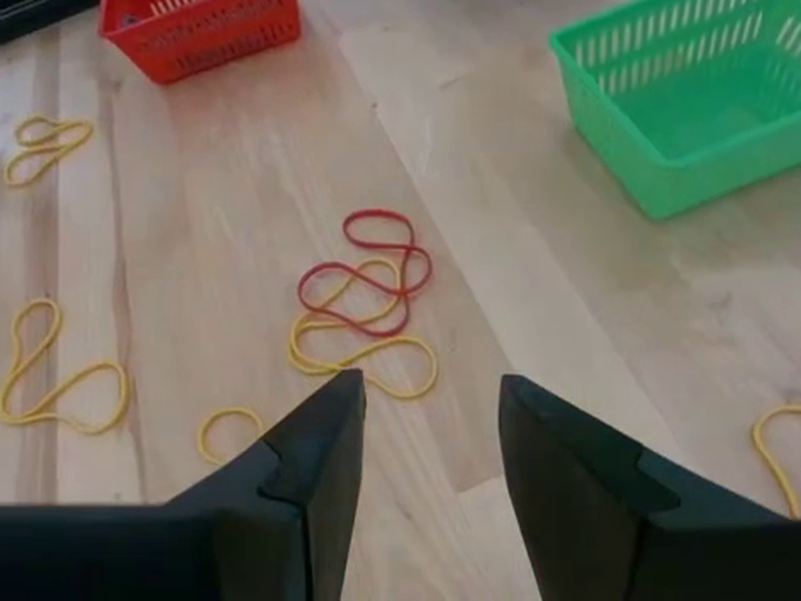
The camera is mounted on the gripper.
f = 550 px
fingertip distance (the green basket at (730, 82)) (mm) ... 320
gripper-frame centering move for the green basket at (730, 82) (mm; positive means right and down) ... (192, -62)
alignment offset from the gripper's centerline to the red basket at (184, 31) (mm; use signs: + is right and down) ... (-158, -98)
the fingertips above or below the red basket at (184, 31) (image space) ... below
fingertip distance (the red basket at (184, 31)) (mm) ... 395
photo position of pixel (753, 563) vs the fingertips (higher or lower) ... lower
